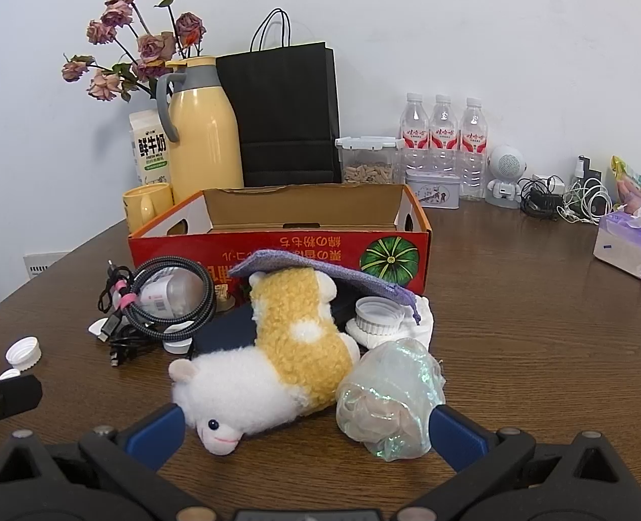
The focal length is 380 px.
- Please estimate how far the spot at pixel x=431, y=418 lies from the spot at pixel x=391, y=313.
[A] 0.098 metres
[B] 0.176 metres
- [B]
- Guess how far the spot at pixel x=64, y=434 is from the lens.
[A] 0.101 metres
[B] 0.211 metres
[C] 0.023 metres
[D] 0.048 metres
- [B]
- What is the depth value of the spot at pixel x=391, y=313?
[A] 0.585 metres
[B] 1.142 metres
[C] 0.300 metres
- [C]
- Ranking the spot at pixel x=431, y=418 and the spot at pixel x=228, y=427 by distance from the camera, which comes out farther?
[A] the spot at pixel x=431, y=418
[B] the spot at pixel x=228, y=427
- [B]
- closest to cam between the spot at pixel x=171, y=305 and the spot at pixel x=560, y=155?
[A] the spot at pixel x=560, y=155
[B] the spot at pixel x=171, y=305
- [B]
